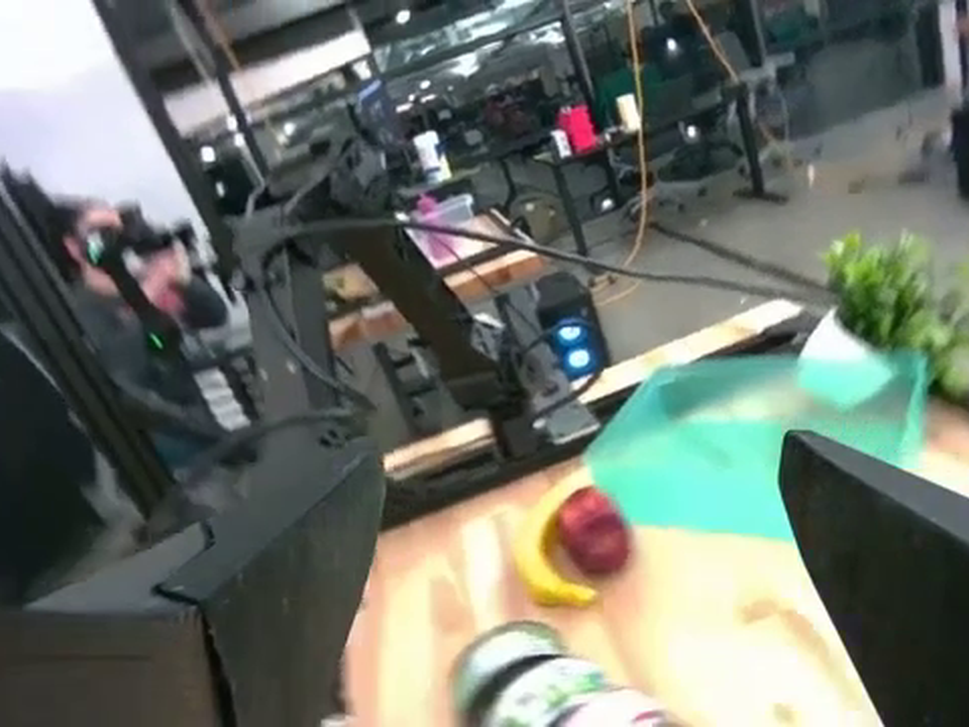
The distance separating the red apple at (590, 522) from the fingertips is 43 centimetres.
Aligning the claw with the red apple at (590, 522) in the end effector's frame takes 3 centimetres to the right and 25 centimetres down.
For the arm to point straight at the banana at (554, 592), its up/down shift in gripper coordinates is 29 centimetres down.
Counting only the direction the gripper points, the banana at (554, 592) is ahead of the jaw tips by 32 centimetres.
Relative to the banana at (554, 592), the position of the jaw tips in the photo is higher.
